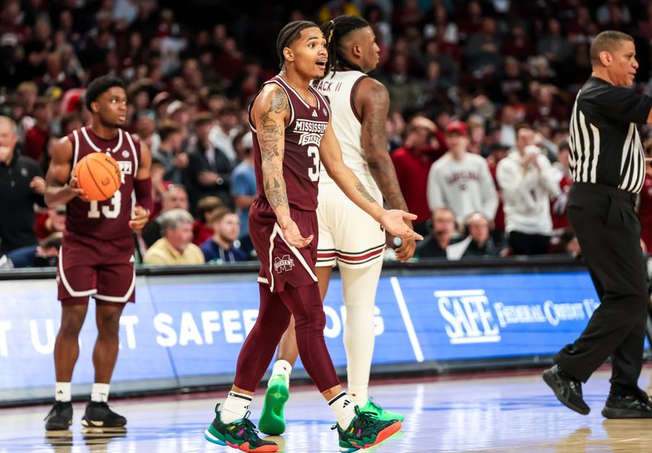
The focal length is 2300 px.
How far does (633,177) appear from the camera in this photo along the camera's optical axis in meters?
14.6

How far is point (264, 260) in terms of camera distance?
1227cm

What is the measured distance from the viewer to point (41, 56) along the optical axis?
113 ft

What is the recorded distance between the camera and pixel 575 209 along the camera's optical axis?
14.9m

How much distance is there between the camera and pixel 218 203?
24515 millimetres

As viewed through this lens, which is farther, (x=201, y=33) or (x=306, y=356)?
(x=201, y=33)

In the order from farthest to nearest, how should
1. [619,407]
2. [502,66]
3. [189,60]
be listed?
[502,66]
[189,60]
[619,407]

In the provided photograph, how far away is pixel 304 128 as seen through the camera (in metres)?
12.4

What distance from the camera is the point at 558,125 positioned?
39035mm

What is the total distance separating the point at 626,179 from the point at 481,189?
46.8ft

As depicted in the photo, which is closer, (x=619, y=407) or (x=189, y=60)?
(x=619, y=407)

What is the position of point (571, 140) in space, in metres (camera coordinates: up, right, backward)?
(0.56, 1.60, -14.94)

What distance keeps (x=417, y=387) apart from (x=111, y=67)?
17.1 m

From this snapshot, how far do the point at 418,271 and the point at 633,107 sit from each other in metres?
7.80

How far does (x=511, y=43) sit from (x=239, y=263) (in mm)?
26621

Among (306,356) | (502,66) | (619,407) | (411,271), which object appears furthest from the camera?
(502,66)

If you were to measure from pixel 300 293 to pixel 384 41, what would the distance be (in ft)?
105

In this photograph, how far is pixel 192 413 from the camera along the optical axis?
53.6 ft

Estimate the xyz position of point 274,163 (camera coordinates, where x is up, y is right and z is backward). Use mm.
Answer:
(327, -269, -11891)

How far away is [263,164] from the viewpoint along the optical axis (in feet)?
39.2

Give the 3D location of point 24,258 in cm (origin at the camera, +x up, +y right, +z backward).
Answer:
(-30, -280, -2134)

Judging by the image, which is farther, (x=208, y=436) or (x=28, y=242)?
(x=28, y=242)

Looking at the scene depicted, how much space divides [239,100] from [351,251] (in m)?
24.3
